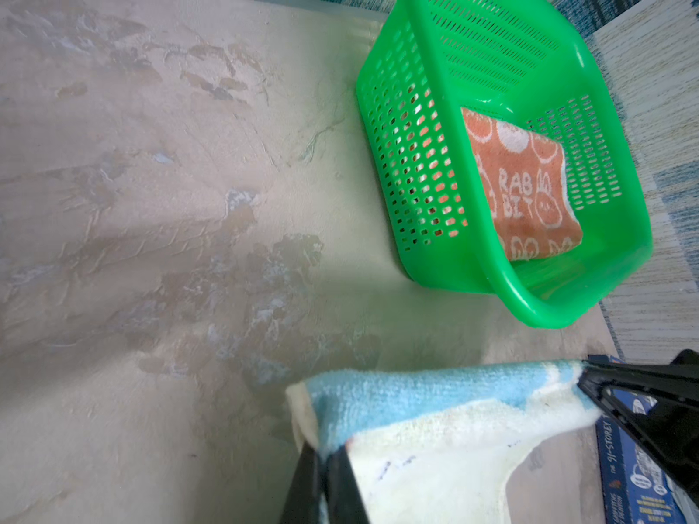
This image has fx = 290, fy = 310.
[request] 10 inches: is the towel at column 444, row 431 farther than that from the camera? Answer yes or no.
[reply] no
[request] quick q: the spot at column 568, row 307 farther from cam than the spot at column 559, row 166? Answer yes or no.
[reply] no
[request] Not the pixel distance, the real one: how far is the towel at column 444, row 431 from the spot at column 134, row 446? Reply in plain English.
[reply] They're about 5.7 inches apart.
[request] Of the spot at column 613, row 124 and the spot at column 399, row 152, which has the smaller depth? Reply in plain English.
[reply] That would be the spot at column 399, row 152.
